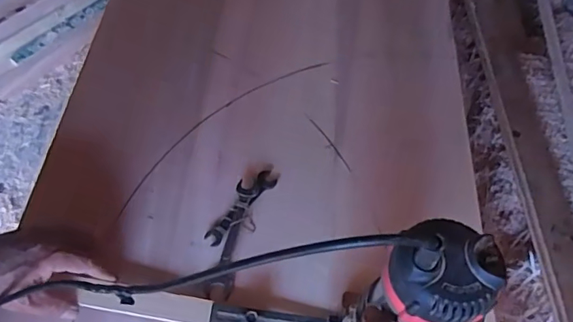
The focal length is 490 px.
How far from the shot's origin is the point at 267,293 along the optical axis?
1.846ft

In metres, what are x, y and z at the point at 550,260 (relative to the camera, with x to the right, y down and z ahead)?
(0.324, 0.124, 0.628)

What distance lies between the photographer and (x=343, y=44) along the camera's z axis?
0.796 metres

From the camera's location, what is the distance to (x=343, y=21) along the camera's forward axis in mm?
817

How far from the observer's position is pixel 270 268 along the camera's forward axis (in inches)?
22.84

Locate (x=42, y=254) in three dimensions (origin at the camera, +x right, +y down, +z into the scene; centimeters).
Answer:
(-24.5, 9.4, 47.8)

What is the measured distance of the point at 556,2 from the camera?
96.0 centimetres

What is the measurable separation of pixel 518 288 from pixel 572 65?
15.73 inches

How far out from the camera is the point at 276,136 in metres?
0.680

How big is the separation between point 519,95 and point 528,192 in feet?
0.705

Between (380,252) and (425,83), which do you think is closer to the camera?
(380,252)

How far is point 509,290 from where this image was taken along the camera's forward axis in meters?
0.692

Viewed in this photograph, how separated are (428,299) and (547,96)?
0.586 metres

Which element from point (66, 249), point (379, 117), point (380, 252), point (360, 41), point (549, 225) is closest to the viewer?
point (66, 249)

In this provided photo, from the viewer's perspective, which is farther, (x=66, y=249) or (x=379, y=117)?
(x=379, y=117)

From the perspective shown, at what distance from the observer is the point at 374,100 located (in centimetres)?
74.4

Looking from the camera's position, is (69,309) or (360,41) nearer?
(69,309)

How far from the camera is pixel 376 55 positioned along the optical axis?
793 mm

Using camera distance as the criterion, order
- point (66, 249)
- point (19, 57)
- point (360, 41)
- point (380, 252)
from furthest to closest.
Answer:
point (19, 57) → point (360, 41) → point (380, 252) → point (66, 249)

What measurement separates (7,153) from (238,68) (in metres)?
0.989

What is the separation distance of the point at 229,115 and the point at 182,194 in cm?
13.7

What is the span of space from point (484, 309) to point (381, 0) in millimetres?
624

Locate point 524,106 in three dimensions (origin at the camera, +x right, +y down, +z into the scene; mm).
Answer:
(374, -85, 806)
